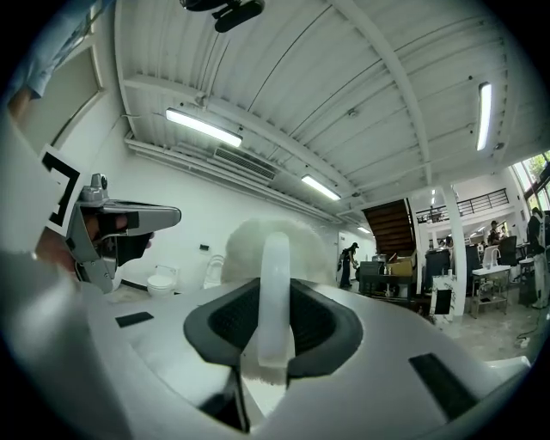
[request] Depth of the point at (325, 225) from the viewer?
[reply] About 466.4 centimeters.
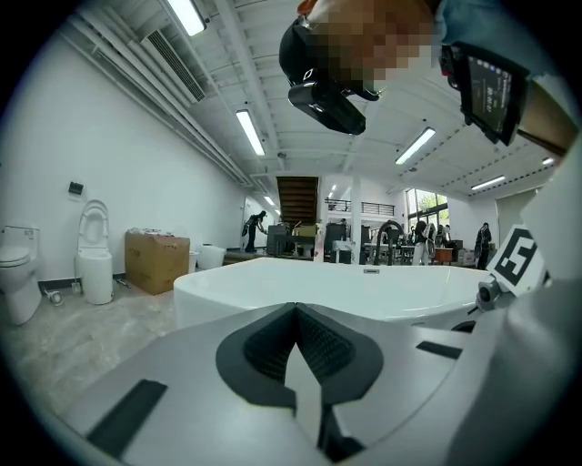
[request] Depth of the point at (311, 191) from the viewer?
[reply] About 465.4 centimeters.
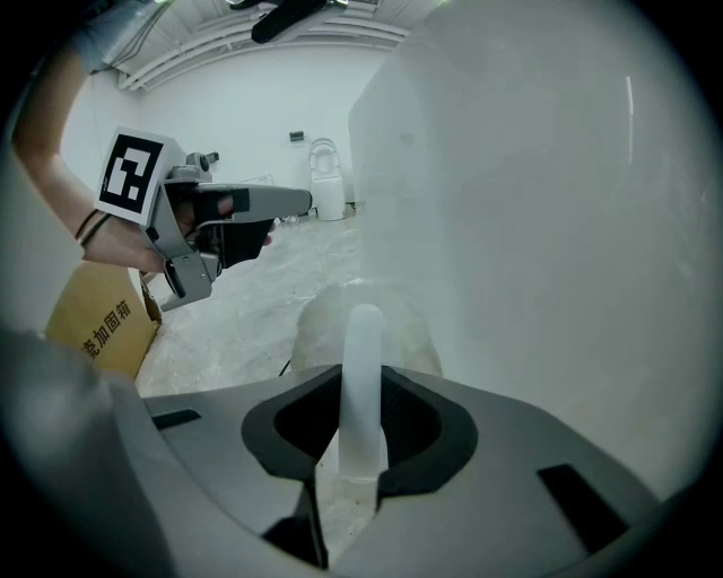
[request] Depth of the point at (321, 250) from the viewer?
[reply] About 110.1 centimeters.
